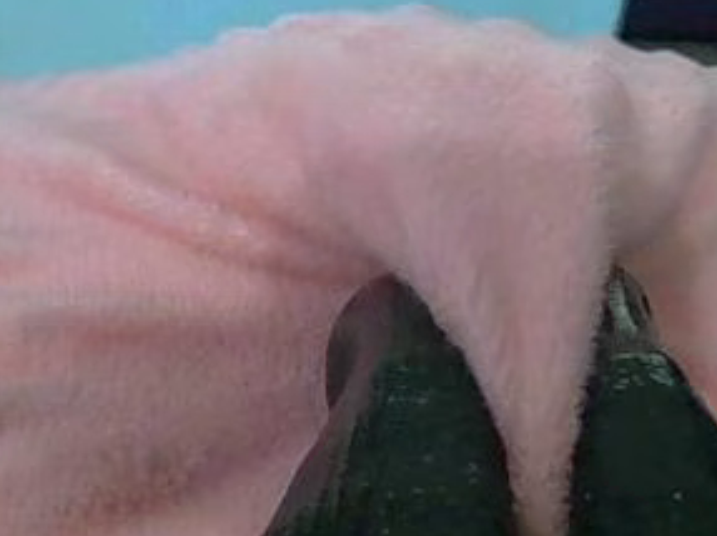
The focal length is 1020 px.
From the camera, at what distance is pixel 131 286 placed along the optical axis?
0.113 m

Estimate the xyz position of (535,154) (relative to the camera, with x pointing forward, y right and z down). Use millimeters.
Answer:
(85, 15, -9)

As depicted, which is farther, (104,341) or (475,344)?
(104,341)

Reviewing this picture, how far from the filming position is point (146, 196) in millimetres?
119

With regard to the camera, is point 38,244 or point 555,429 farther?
point 38,244

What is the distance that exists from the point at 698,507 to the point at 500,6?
352 millimetres

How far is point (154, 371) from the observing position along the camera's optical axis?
10.8cm

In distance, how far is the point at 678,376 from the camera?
7.0 cm

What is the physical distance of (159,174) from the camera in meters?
0.122

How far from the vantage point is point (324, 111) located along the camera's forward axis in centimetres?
10.5

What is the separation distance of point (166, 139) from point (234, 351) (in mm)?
31

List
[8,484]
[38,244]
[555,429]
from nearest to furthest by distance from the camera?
[555,429] < [8,484] < [38,244]

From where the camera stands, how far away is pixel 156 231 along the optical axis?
11.7 cm

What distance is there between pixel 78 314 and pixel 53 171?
0.087 ft

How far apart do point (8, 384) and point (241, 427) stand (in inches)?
0.96

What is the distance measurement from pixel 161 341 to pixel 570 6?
12.29 inches

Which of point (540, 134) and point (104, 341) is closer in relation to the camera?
point (540, 134)

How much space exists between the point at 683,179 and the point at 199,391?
2.18 inches

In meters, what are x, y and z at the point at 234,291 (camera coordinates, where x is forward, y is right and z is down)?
(0.110, -0.013, 0.003)

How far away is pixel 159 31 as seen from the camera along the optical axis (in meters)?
0.445

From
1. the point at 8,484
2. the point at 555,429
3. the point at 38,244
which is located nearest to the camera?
the point at 555,429

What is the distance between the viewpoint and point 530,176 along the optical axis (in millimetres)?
82

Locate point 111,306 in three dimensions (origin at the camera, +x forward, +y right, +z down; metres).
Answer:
(0.111, -0.026, 0.004)
